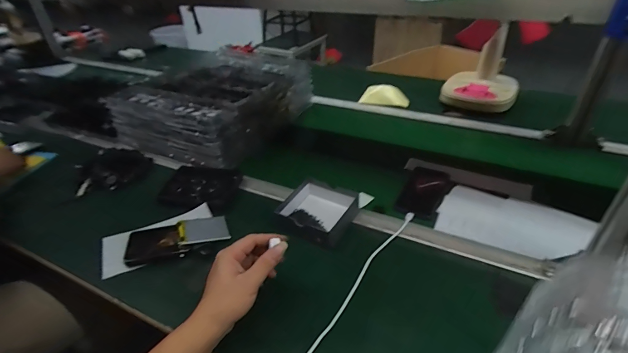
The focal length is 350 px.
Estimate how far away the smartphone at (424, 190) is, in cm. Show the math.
Edges: (442, 171), (418, 217)
Physical size parallel to the image plane: about 10.1 cm
Size in the image = sqrt((442 - 418)^2 + (217 - 171)^2) = 52 px
Distance = focal length * physical size / size in the image = 350 * 10.1 / 52 = 68.0 cm
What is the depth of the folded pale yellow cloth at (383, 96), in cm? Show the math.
Edges: (360, 97), (410, 102)
Physical size parallel to the image plane: about 14.9 cm
Size in the image = sqrt((410 - 360)^2 + (102 - 97)^2) = 50 px
Distance = focal length * physical size / size in the image = 350 * 14.9 / 50 = 104.3 cm
